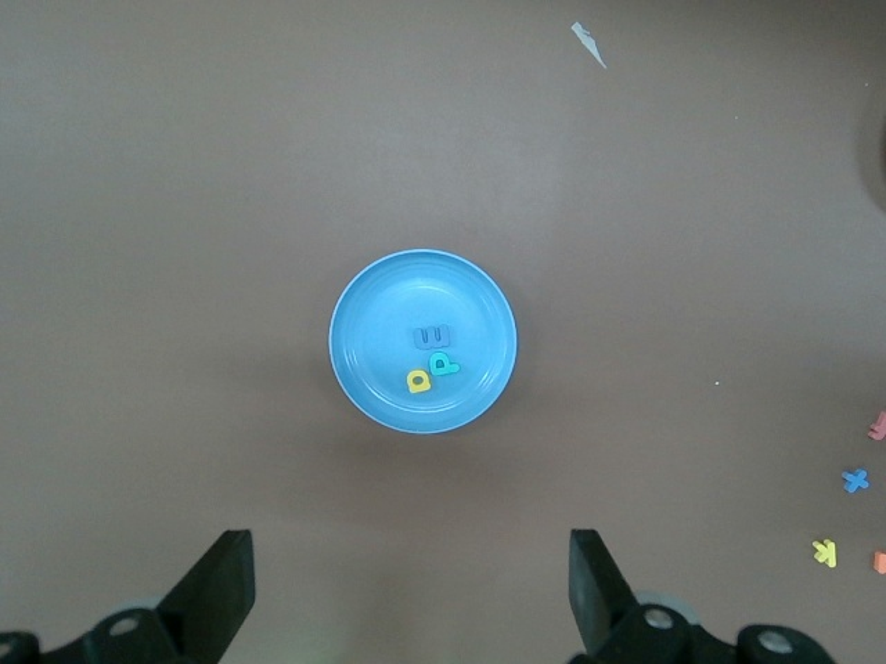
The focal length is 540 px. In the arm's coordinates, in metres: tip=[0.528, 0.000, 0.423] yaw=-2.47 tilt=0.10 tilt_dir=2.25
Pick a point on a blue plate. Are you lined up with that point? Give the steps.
Blue plate: pixel (422, 328)
Spot straight below the gripper: (437, 322)
Gap right in the picture ≈ -0.016 m
Gap up in the picture ≈ -0.007 m
Picture right, in the arm's axes = (cos(yaw), sin(yaw)) = (cos(-2.47), sin(-2.47)) = (-0.783, -0.622)
Picture up, in the arm's axes = (-sin(yaw), cos(yaw)) = (0.622, -0.783)
Move = gap right × picture right + gap up × picture up = -0.016 × (-0.783, -0.622) + (-0.007) × (0.622, -0.783) = (0.008, 0.015) m
New position = tip + move = (0.528, 0.000) + (0.008, 0.015) = (0.536, 0.015) m
Length of the move = √(0.008² + 0.015²) = 0.017 m
Lined up (within 0.02 m)? 0.017 < 0.02, so yes
